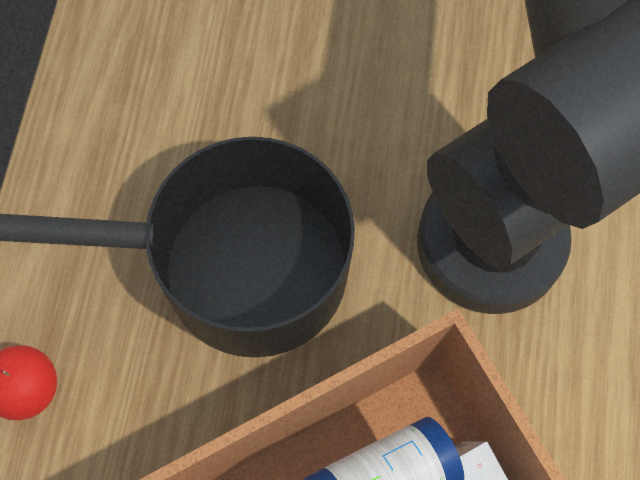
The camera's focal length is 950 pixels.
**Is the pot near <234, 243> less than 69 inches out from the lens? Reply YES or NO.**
YES

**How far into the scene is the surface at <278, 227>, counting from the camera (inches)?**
Roughly 34.3 inches

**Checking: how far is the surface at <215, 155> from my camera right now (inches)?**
Roughly 32.0 inches

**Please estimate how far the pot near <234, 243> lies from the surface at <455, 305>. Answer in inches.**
Roughly 8.1 inches

